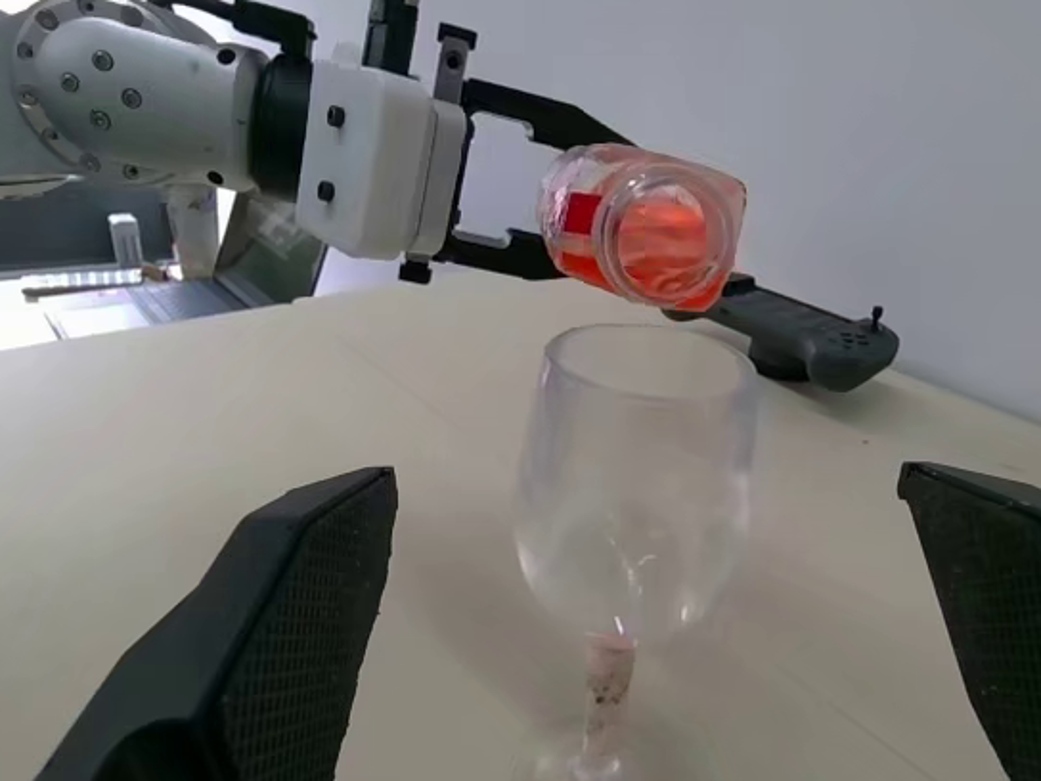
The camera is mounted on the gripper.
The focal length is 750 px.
Input: Suppose something hits the black controller on the side next to the bottle at pixel 642,223. Does the black controller move left or right in the image?
Output: Right
Input: In which direction, right or left, would the black controller travel across the frame if it were brought toward the middle?
Output: Left
Input: For the black controller and the bottle at pixel 642,223 to be equally far from the camera by moving only the black controller, should the black controller go toward the camera or away from the camera?
Output: Toward the camera
